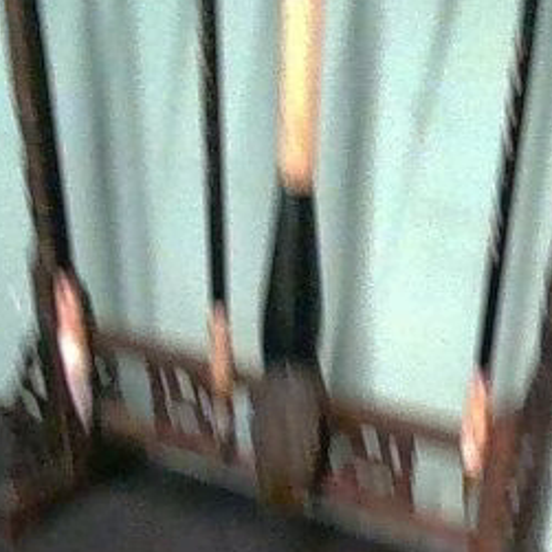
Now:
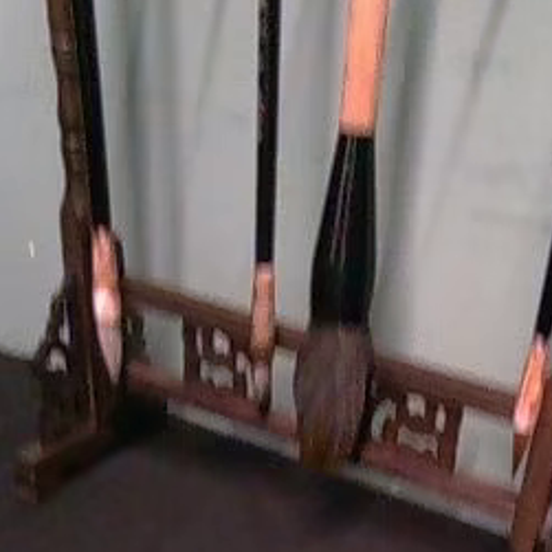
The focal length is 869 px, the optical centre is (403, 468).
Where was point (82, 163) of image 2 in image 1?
[45, 216]
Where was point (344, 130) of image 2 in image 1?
[283, 179]
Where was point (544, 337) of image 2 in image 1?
[484, 373]
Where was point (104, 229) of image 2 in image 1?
[66, 276]
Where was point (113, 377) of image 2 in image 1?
[84, 419]
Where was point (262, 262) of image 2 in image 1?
[218, 306]
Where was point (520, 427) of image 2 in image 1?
[467, 460]
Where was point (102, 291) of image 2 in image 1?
[67, 335]
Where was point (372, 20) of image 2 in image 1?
[304, 73]
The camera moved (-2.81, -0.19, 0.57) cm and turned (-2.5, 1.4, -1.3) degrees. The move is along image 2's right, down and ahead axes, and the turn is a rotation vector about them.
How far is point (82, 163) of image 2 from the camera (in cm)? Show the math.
Match in image 1: (45, 216)
Lens distortion: small
Corrected for the turn = (45, 216) rotated by (2.5, -1.4, 1.3) degrees = (21, 163)
Shift in x = 21 − 82 = -61 px
Pixels from centre = 21 − 403 = -382 px
Depth = (focal length × move right − pixels from centre × move ahead) ÷ shift = (869 × (-2.81) − (-382) × 0.57) ÷ (-61) = (-2441.89 − (-217.74)) ÷ (-61) = -2224.15 ÷ (-61) = 36.5 cm
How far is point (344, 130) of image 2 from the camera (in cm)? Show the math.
Match in image 1: (283, 179)
Lens distortion: small
Corrected for the turn = (283, 179) rotated by (2.5, -1.4, 1.3) degrees = (266, 132)
Shift in x = 266 − 344 = -78 px
Pixels from centre = 266 − 403 = -137 px
Depth = (focal length × move right − pixels from centre × move ahead) ÷ shift = (869 × (-2.81) − (-137) × 0.57) ÷ (-78) = (-2441.89 − (-78.09)) ÷ (-78) = -2363.8 ÷ (-78) = 30.3 cm
